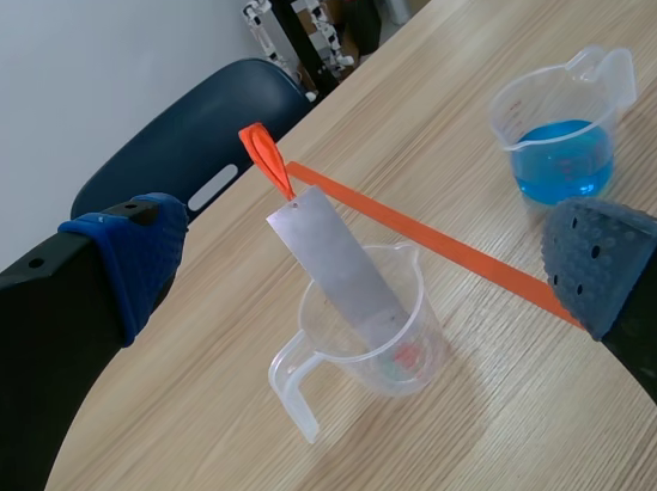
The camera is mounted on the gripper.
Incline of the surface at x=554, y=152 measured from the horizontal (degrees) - 88 deg
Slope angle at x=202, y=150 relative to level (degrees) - 71 deg
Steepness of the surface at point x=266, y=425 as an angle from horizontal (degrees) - 0 deg
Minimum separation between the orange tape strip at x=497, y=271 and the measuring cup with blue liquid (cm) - 5.5 cm
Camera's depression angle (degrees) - 42 deg
